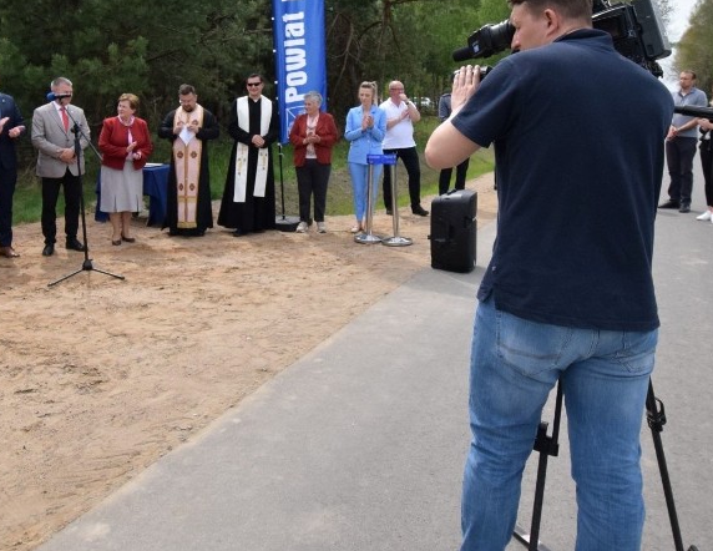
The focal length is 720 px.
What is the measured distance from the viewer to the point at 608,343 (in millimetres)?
2058

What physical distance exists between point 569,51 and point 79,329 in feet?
15.5

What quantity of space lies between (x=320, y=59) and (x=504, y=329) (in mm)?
9242

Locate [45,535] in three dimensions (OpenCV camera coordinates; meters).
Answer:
(-1.26, 1.05, 2.97)

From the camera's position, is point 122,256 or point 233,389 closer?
point 233,389

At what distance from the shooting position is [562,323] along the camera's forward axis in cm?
201

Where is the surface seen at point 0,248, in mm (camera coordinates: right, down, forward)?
(-4090, -309, 8195)

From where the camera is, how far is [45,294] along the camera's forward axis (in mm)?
6621

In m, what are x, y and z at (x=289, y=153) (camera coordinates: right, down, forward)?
(-1.79, -3.27, 19.21)

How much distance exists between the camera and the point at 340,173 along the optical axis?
16159 millimetres

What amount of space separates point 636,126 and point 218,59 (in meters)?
14.1

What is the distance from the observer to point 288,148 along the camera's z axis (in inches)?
795

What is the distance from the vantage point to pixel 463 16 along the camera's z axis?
35.7m

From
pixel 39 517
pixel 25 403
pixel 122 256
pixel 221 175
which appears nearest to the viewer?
pixel 39 517

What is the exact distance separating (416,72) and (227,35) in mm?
11871

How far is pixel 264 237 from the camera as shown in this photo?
965 cm

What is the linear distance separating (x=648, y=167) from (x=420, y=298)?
4.52 meters

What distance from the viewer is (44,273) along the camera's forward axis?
7.45m

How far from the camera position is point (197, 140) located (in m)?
9.45

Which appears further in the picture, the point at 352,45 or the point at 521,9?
the point at 352,45

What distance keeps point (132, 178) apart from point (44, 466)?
232 inches

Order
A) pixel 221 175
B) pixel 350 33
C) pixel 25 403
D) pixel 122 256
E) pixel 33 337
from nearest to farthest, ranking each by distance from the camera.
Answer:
1. pixel 25 403
2. pixel 33 337
3. pixel 122 256
4. pixel 221 175
5. pixel 350 33

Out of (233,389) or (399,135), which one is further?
(399,135)
